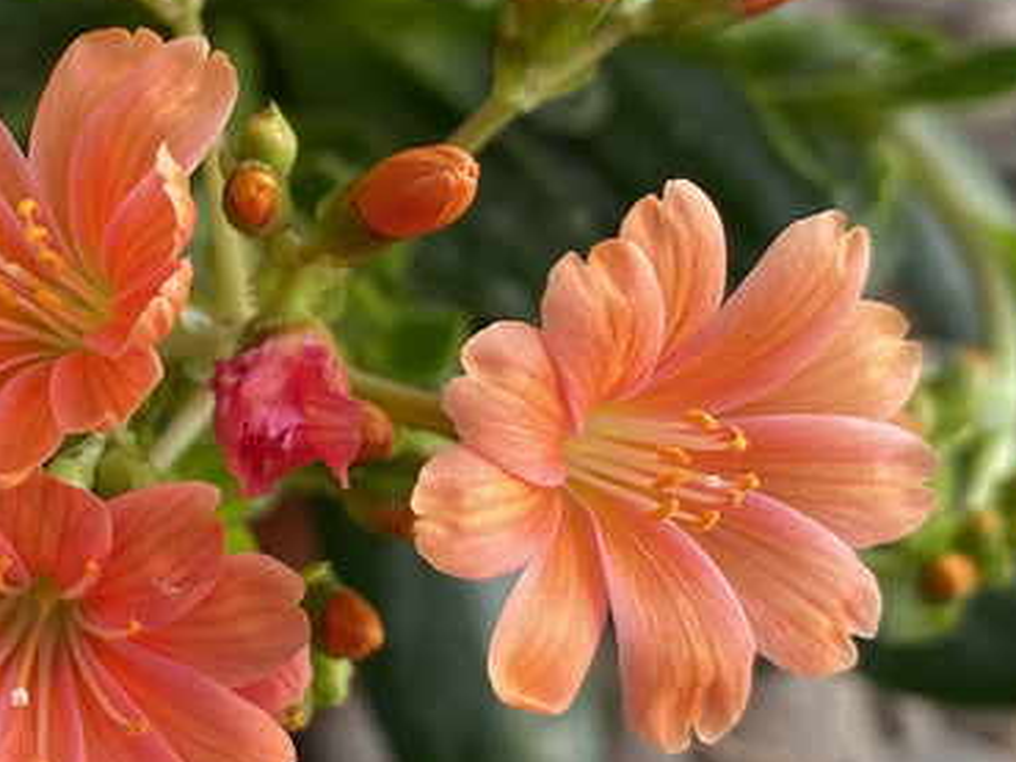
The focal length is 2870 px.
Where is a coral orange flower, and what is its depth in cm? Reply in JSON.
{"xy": [37, 680], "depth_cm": 15.0}
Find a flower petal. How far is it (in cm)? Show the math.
Location: (675, 633)
Opposite edges: (639, 520), (708, 741)
Apparent size = √((708 − 639)² + (741 − 520)²) = 232 px
Actual size ≈ 1.2 cm
Distance = focal length × actual size / apparent size = 2870 × 1.2 / 232 = 14.8 cm
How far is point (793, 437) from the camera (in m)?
0.148
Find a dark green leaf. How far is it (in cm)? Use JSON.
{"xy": [467, 730], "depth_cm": 22.7}
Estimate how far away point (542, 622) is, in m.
0.143
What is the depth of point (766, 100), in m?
0.229
